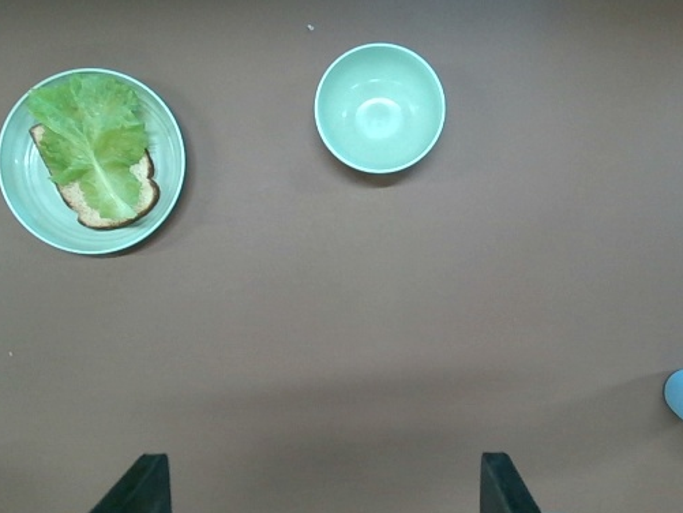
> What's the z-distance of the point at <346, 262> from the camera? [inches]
I'd say 23 in.
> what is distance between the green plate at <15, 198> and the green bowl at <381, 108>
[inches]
Straight line: 16 in.
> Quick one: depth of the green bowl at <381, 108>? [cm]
I'd say 58 cm.
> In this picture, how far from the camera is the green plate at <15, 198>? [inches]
Estimated at 23 in.
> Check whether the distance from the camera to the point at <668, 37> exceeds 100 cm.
No
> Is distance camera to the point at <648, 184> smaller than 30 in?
Yes
